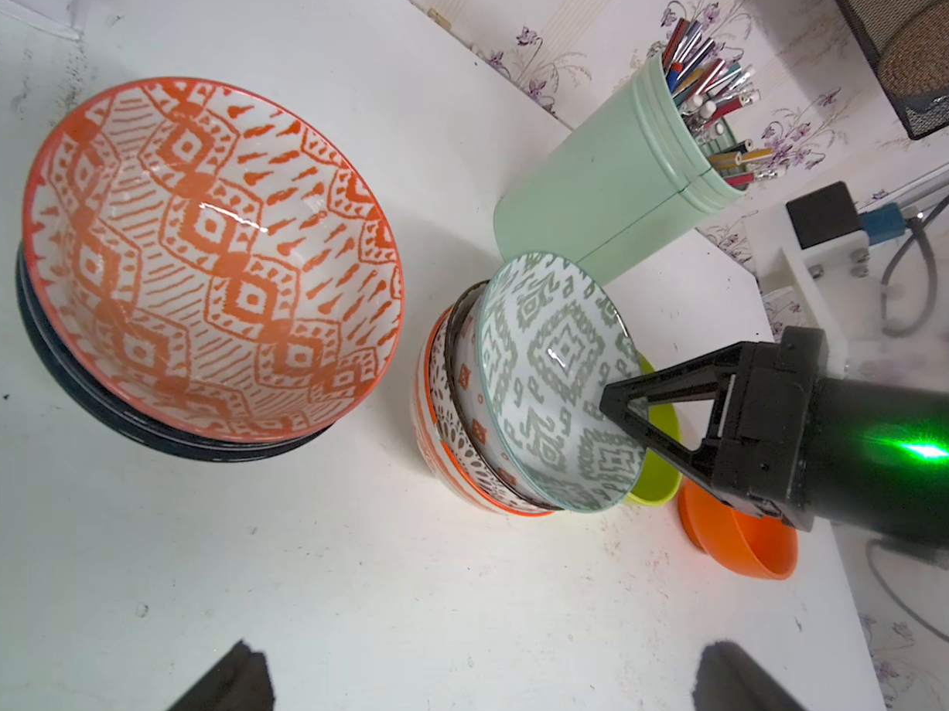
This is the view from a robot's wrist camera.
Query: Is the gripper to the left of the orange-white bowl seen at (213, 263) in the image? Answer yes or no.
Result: No
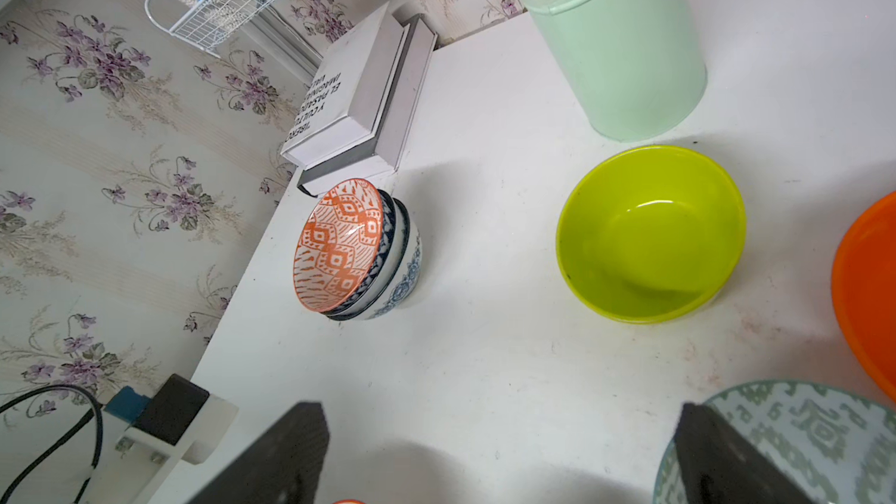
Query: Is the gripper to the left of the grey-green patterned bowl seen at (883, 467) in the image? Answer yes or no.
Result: Yes
